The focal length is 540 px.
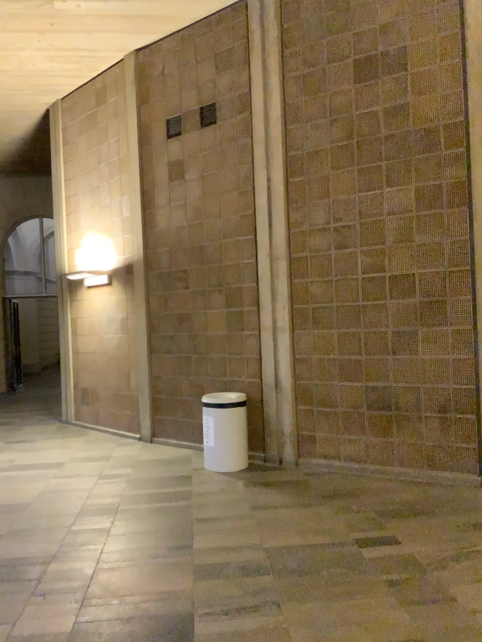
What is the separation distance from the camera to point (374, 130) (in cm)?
495

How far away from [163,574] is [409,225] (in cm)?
343

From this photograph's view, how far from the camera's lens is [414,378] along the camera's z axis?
478 centimetres

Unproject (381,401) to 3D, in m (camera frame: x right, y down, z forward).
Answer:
(1.30, 0.80, 4.93)

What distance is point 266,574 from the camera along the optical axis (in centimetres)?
309

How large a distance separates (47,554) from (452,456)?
3302mm

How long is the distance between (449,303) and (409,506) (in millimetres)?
1721

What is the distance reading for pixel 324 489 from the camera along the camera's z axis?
14.9 ft

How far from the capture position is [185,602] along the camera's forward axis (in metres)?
2.84

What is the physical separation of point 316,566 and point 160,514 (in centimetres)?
140

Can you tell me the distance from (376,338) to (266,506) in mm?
1829

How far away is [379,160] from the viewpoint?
491cm

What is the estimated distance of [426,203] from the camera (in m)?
4.68

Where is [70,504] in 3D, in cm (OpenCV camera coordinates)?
(-138, 155, 436)

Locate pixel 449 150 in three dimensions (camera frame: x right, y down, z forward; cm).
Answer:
(179, -140, 458)

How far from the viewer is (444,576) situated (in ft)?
9.78

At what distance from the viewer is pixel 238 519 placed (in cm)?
393
